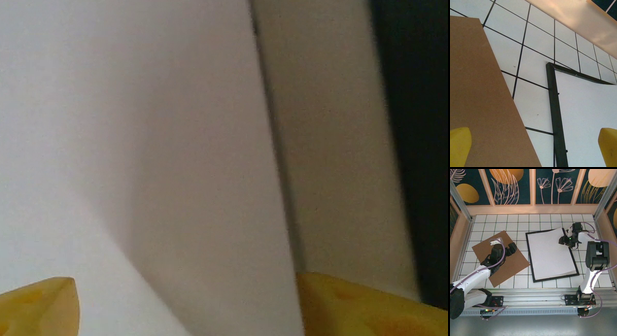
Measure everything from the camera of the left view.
Along where the gripper points, the separation between its tips and the sheet seen at column 52, row 102 is 7.1 cm.
Centering the tool tip on the sheet seen at column 52, row 102 calls for a sideways translation of 4.6 cm left.
For the fingers to point right at the sheet seen at column 52, row 102, the wrist-cam view says move up.
